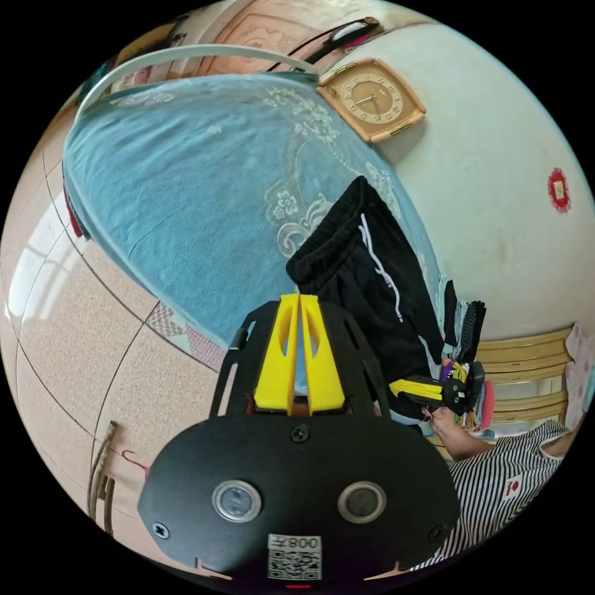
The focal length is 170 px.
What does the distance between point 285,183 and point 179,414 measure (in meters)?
0.93

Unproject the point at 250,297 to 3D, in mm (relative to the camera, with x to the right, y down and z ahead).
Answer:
(-63, -7, 219)

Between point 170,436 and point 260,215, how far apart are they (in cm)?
95.0

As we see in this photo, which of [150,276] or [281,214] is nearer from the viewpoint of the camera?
[150,276]

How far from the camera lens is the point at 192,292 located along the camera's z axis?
18.7cm

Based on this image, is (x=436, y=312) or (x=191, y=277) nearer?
(x=191, y=277)

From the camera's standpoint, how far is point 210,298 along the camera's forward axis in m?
0.20

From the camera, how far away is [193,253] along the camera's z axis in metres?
0.18

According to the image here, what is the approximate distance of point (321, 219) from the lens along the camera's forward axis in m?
0.32

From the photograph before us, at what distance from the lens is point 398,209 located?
64.8cm

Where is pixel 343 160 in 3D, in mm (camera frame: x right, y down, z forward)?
(135, -441, 424)

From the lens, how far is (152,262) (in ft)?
0.52

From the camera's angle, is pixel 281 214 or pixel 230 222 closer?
pixel 230 222

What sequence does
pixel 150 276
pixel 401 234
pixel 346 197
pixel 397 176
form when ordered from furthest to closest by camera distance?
1. pixel 397 176
2. pixel 401 234
3. pixel 346 197
4. pixel 150 276

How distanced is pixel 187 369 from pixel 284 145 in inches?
33.81

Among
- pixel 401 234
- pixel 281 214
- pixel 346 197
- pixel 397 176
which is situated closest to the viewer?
pixel 281 214

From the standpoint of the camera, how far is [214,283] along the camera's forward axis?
0.20m

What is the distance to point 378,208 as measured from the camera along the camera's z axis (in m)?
0.45

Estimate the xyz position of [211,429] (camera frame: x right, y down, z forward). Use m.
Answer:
(-0.030, 0.044, 0.046)

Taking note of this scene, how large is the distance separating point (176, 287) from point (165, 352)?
2.108 feet

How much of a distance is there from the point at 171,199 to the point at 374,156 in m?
0.89

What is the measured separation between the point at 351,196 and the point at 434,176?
822 mm

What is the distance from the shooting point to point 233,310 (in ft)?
0.69
